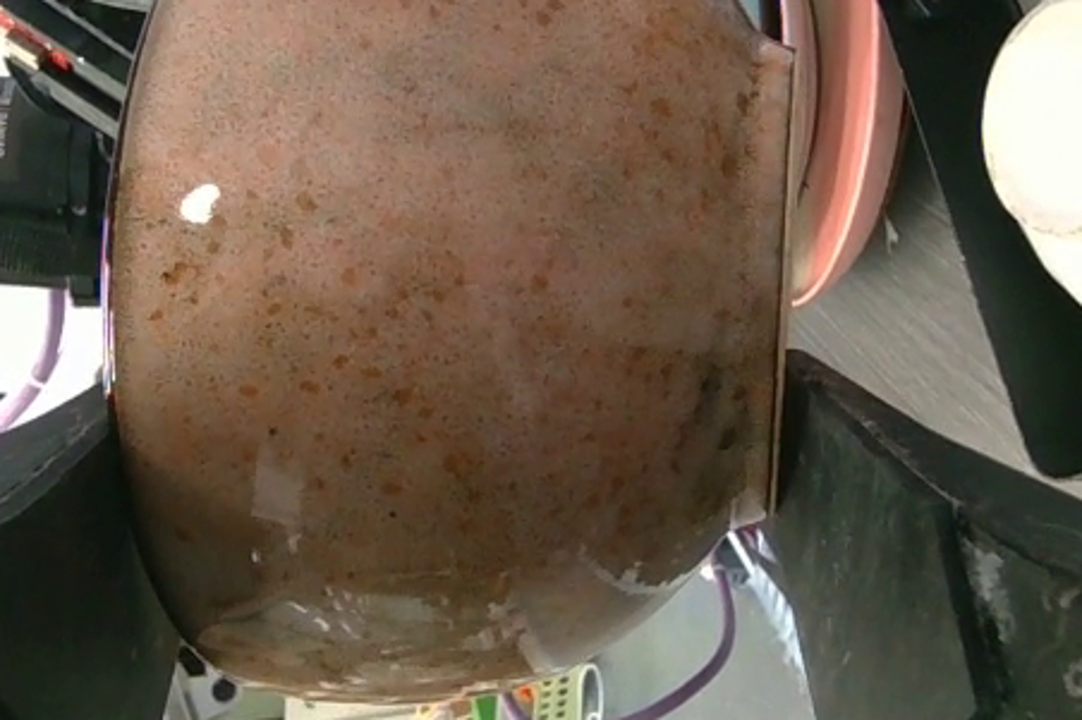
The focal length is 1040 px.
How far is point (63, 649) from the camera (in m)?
0.088
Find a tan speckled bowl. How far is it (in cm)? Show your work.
Location: (446, 304)
Opposite edges: (108, 251), (781, 272)
Apparent span = √((781 − 108)² + (272 − 251)²) = 673 px
True span ≈ 6.9 cm
Depth = focal length × true span / apparent span = 1040 × 6.9 / 673 = 10.7 cm
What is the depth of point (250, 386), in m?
0.098
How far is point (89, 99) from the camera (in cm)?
24.8
